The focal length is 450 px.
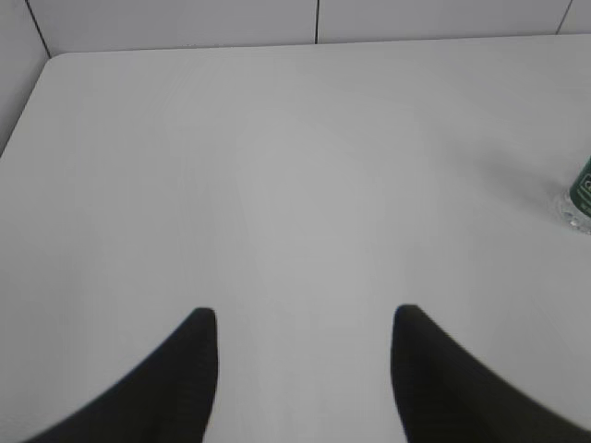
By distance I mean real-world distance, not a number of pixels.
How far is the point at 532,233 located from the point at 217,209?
311 mm

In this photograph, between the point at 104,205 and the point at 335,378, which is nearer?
the point at 335,378

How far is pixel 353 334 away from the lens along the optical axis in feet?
1.22

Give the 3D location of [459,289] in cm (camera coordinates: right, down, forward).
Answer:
(14.4, 7.3, 40.1)

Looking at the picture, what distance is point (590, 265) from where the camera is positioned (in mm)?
418

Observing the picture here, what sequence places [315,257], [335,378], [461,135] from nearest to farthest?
[335,378]
[315,257]
[461,135]

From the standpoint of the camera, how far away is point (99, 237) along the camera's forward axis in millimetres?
440

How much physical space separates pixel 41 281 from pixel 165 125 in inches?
9.20

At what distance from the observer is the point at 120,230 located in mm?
446

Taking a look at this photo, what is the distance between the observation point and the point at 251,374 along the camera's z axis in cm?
34.9

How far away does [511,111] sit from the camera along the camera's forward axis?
1.925 feet

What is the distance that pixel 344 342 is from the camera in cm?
36.6

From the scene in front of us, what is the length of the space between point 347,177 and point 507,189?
0.17 metres

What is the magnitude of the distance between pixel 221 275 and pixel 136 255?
8.5 cm

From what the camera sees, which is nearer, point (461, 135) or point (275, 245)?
point (275, 245)

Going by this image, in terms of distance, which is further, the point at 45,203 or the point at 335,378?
the point at 45,203

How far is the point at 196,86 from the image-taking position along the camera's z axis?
618 mm

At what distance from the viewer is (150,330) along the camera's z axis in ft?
1.23

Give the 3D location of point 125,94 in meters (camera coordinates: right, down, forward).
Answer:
(-0.225, -0.148, 0.604)

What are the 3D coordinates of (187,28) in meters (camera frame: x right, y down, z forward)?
(-0.157, -0.261, 0.668)

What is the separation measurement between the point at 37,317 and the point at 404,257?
322 mm

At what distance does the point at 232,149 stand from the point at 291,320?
0.23 m

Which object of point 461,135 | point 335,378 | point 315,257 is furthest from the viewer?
point 461,135
